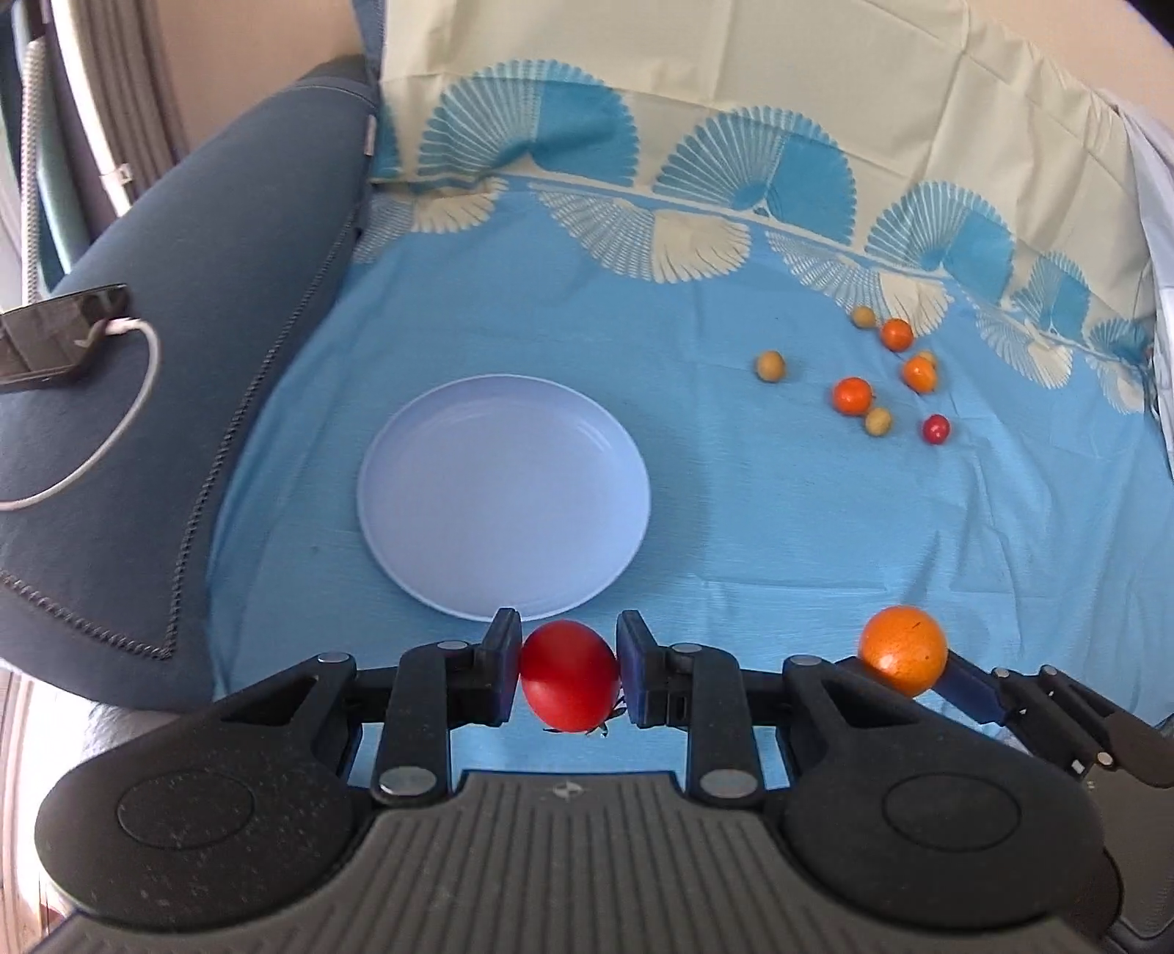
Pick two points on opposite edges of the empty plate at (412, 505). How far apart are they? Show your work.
True size ≈ 19.5 cm
Opposite edges: (356, 500), (651, 495)
Size in pixels = √((651 - 356)² + (500 - 495)²) = 295 px
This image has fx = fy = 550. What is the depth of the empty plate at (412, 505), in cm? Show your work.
Depth = focal length · true size / size in pixels = 550 · 19.5 / 295 = 36.4 cm
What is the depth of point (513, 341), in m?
0.460
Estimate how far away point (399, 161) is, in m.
0.520
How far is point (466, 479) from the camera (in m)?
0.377
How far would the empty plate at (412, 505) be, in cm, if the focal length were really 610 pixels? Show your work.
Depth = focal length · true size / size in pixels = 610 · 19.5 / 295 = 40.3 cm
